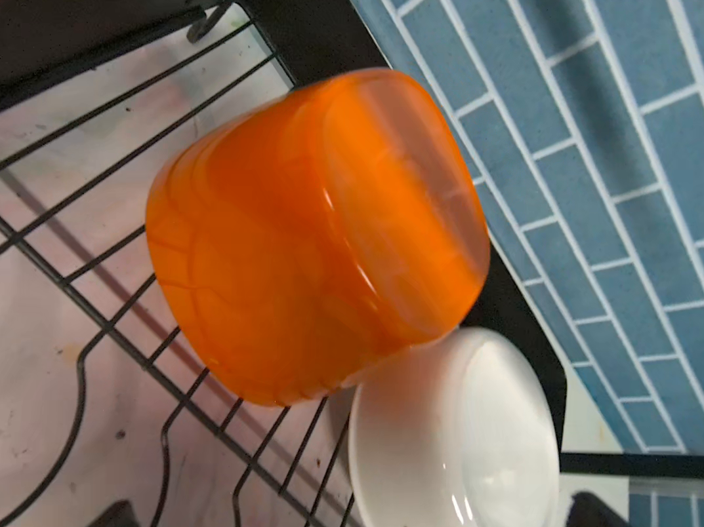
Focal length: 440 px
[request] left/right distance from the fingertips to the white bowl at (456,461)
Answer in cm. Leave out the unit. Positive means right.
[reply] 4.3
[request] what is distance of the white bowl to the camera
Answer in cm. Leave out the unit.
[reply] 17.3
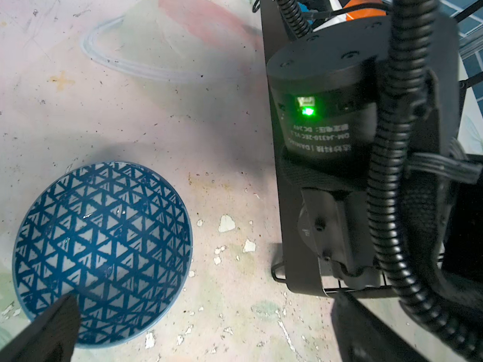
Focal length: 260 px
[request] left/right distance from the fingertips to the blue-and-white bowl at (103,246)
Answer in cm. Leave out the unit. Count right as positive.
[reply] -8.6
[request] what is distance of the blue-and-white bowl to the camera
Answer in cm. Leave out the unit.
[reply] 22.3
